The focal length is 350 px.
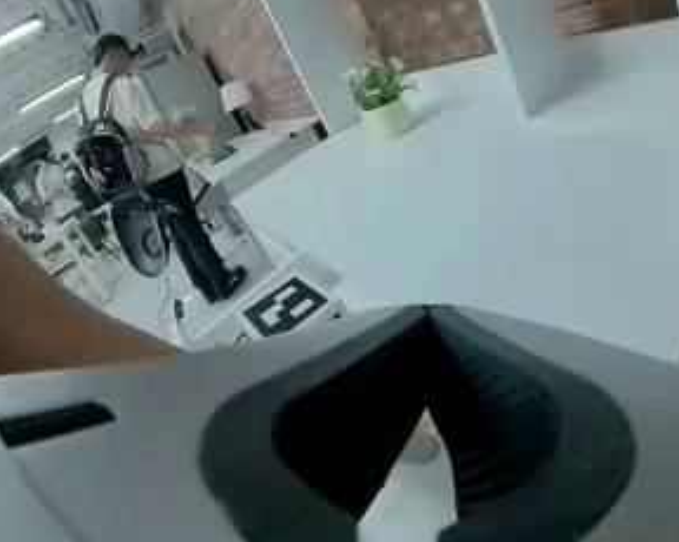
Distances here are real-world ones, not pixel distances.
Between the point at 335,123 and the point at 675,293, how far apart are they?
1023 millimetres

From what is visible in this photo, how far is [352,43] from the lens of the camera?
39.13 inches

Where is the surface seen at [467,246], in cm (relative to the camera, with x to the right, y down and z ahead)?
(13.8, -2.2, 37.7)

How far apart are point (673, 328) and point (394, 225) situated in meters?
0.356

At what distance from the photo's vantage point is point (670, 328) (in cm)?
19.0

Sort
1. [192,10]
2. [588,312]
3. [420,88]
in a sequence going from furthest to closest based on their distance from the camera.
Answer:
[192,10] → [420,88] → [588,312]

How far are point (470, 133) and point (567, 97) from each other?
0.185m

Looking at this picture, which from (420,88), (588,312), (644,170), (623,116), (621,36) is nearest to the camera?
(588,312)

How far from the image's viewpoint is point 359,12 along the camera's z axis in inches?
38.83

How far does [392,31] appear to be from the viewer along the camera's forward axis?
93.3 centimetres

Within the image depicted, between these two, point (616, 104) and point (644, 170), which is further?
point (616, 104)

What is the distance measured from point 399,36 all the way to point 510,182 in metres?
0.806

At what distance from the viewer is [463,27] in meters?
0.727

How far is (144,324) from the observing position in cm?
261.7

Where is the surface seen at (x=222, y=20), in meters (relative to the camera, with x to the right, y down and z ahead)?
(-0.860, -1.537, 1.961)

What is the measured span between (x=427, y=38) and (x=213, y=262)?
184.0 cm

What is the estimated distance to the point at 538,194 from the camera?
36.0cm

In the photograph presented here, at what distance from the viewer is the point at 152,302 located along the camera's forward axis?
112.30 inches

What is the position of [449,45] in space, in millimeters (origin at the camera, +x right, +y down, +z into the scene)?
(285, -607, 807)

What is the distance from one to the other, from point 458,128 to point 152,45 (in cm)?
368.4

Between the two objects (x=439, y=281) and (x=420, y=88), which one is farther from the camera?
(x=420, y=88)

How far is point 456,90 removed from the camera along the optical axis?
2.603 ft

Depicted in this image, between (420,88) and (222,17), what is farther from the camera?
(222,17)
